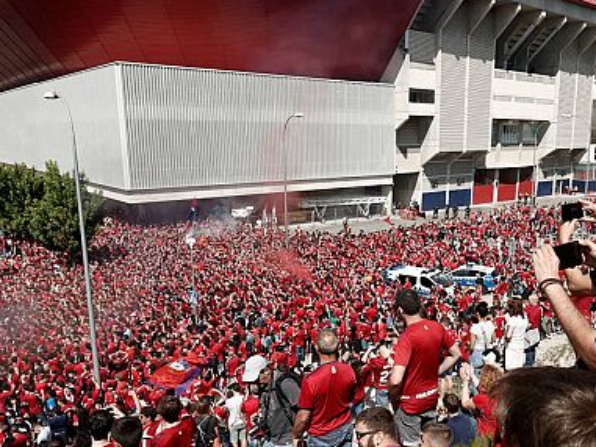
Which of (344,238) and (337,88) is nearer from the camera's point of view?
(344,238)

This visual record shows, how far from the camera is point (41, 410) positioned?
33.7ft

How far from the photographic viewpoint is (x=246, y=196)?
34.0 meters

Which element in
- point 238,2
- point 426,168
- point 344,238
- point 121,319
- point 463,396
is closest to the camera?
point 463,396

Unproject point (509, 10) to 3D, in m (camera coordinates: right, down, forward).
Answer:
(15.94, -16.04, 39.31)

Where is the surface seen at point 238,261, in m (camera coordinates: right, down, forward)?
(-2.16, 1.51, 21.76)

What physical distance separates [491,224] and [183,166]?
1730 centimetres

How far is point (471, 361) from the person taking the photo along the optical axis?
9.36 m

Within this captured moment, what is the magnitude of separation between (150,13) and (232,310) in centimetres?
2628

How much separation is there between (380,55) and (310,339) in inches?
1155

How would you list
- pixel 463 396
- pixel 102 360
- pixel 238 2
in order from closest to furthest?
pixel 463 396, pixel 102 360, pixel 238 2

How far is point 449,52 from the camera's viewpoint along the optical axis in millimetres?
38569

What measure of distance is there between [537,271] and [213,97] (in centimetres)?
3109

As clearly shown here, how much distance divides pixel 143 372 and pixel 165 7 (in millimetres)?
28924

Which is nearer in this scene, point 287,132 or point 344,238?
point 344,238

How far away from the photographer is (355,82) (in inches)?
1463

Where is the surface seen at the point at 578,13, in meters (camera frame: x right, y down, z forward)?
(23.73, -17.86, 43.37)

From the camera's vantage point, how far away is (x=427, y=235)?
2667 cm

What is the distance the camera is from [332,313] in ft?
46.9

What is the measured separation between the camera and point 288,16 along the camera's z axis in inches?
1366

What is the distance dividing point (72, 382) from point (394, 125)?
101 ft

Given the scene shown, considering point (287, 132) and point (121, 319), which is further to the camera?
point (287, 132)

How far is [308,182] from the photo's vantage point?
35.8 m
